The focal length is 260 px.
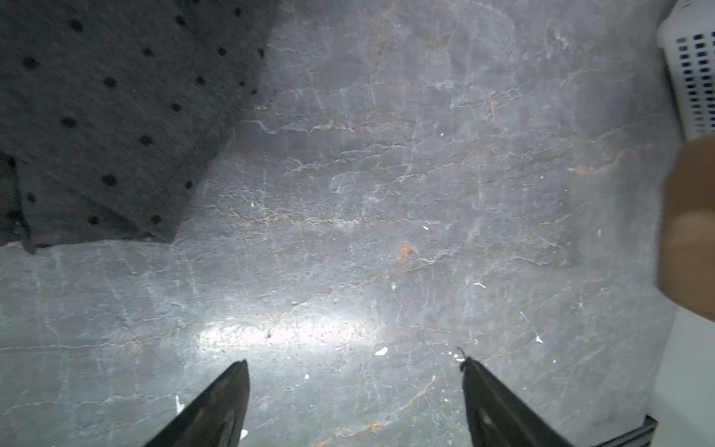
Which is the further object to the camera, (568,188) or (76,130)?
(568,188)

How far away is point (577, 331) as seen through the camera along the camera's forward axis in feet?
1.12

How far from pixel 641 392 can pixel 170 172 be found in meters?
0.76

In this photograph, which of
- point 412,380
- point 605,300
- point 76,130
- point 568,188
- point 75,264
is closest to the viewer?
point 76,130

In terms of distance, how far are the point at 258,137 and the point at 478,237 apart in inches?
7.97

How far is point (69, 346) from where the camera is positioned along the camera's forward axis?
0.434 feet

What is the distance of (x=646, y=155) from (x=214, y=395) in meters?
0.52

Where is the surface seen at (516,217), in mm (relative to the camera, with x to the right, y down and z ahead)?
(158, -6, 259)

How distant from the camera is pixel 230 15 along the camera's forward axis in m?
0.13

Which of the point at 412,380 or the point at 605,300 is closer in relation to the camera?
the point at 412,380

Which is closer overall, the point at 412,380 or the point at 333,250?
the point at 333,250

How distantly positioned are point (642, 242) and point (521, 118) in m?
0.32

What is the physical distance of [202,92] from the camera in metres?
0.13

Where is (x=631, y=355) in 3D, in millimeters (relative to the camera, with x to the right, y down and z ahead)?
(447, 202, 425)

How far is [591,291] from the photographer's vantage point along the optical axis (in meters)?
0.34

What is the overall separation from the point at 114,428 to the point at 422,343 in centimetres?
21.9

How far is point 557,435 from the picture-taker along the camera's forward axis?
0.06 metres

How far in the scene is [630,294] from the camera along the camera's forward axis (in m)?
0.39

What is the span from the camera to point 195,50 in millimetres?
124

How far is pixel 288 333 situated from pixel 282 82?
154 mm

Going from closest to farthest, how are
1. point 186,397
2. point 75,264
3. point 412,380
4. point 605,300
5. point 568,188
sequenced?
point 75,264 < point 186,397 < point 412,380 < point 568,188 < point 605,300

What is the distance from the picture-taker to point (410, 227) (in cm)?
20.9

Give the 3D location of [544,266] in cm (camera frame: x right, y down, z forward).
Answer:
(21.0, 4.5, 29.1)
